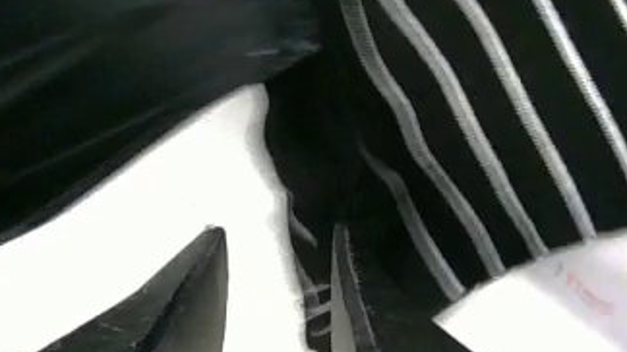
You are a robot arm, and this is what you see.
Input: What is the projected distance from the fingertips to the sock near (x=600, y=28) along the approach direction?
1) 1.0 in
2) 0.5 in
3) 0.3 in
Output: 1) 1.0 in
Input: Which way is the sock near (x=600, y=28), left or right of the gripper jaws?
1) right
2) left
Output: 1) right
